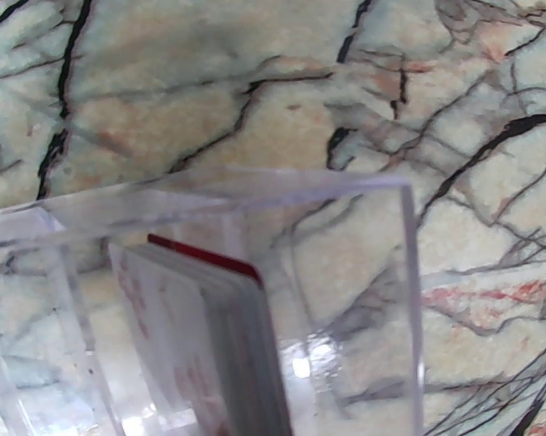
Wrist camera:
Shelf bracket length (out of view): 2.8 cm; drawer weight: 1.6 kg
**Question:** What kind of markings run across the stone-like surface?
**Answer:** Dark, branching veins

**Question:** Hey, which is nearer the camera, the spot located at (222, 341) or the spot at pixel (456, 22)? Tell me briefly.
**Answer:** Pretty sure it's the spot located at (222, 341).

**Question:** Depth reading at the spot at pixel (423, 152)? Tell me briefly.
**Answer:** That's 6.1 inches.

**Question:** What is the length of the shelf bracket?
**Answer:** 2.8 cm

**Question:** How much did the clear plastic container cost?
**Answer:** Can't tell from the photo

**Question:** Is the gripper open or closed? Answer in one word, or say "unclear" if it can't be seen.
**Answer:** Unclear

